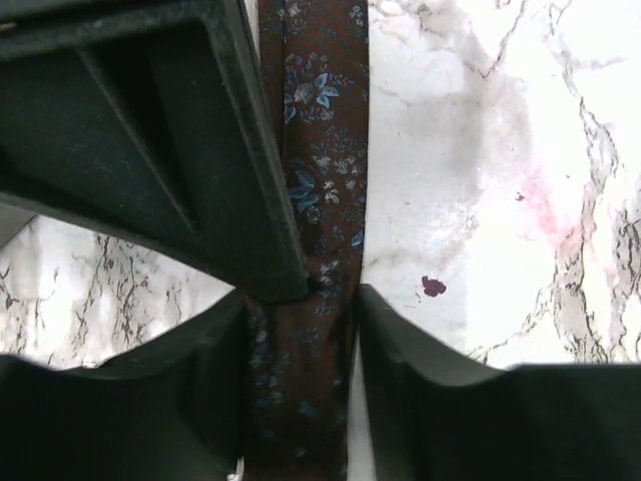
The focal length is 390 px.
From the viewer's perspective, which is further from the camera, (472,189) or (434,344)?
(472,189)

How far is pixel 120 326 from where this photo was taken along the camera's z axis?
0.156 m

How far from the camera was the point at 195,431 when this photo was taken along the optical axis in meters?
0.070

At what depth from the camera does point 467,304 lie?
0.152 m

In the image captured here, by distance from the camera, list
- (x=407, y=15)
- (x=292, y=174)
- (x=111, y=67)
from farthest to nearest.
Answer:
(x=407, y=15) > (x=292, y=174) > (x=111, y=67)

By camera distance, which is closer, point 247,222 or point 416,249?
point 247,222

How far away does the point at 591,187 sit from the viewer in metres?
0.154

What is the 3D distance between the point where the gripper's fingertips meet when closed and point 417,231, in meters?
0.050

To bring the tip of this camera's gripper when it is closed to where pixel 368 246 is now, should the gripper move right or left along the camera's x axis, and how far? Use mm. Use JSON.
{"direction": "right", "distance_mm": 24}

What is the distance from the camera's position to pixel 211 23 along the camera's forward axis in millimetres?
60

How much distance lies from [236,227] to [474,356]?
10.6cm

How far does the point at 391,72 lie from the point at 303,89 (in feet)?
0.133

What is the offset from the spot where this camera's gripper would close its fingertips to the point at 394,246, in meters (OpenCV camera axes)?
(0.034, -0.018, 0.006)

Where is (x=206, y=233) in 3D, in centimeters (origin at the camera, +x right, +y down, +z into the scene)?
(-2.9, -0.3, 9.8)

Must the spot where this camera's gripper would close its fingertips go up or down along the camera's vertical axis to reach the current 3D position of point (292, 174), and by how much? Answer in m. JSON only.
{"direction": "up", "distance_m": 0.045}

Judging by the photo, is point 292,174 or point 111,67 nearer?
point 111,67

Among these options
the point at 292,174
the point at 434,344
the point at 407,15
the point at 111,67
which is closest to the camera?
the point at 111,67

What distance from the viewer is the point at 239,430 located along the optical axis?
0.358 ft

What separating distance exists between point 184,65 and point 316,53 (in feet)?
0.295

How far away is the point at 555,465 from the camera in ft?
0.097

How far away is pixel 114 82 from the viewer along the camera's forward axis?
68 mm

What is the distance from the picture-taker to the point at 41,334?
0.157 metres

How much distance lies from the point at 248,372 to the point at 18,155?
0.257 feet

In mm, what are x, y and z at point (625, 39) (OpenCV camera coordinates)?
(124, -84, 160)

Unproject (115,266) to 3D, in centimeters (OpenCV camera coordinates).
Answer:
(-8.4, 0.8, 15.9)

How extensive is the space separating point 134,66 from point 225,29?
22 millimetres

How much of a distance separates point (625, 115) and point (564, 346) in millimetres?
96
